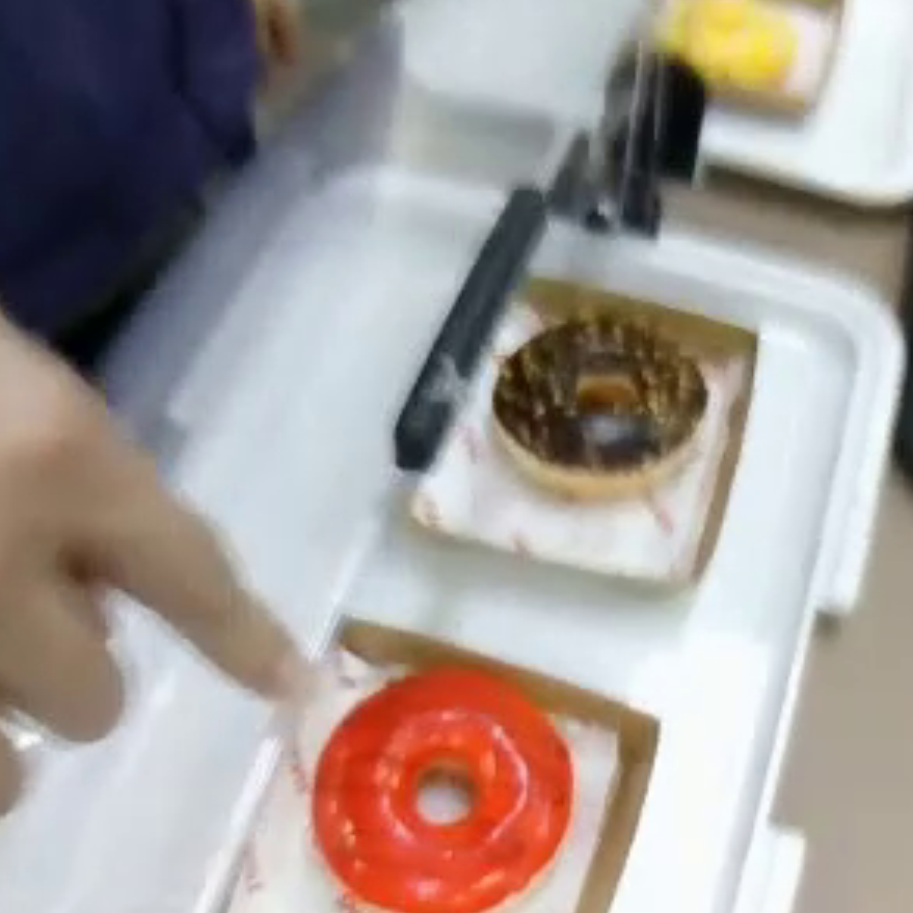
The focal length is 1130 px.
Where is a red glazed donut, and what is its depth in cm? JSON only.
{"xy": [462, 727], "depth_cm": 39.4}
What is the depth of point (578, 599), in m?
0.461
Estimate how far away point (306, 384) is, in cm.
50.8
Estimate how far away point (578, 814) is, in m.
0.412
